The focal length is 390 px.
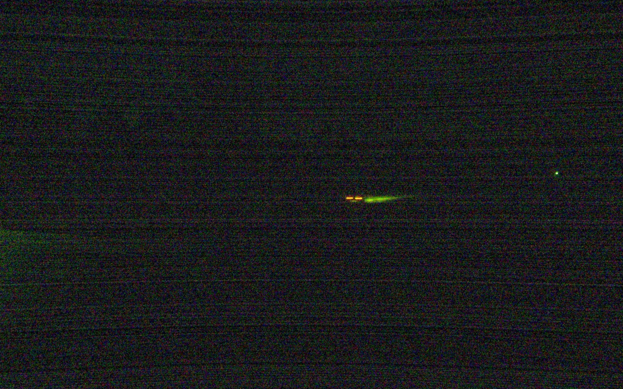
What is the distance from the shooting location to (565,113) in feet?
16.9

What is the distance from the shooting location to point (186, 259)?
6700 millimetres

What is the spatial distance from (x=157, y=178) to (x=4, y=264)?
1007 cm

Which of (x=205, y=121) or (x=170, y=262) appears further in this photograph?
(x=205, y=121)

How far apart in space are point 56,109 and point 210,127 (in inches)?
1336

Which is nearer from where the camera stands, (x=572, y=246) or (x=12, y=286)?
(x=572, y=246)

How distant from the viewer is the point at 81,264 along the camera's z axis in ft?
26.5

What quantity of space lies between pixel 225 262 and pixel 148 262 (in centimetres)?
208

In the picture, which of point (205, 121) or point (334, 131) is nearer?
point (205, 121)

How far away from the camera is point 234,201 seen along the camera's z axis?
19937 millimetres

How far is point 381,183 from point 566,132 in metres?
75.8

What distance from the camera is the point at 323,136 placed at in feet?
251

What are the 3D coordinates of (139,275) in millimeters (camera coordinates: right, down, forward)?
(-3210, 1448, 7021)

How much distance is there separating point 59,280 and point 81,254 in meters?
1.09

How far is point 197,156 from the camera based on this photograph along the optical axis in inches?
833

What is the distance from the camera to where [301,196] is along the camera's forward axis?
53.1 metres

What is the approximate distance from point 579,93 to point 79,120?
241 feet

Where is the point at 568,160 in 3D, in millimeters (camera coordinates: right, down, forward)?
(3393, -439, 5289)

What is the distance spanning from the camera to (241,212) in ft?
65.5

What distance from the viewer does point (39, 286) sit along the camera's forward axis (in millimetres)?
6865

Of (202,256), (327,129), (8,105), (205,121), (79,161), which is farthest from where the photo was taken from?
(327,129)

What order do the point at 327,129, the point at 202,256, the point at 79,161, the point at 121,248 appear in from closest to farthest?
1. the point at 202,256
2. the point at 121,248
3. the point at 79,161
4. the point at 327,129

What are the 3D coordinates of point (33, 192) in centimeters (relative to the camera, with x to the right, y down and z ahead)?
(-1634, -9, 2182)
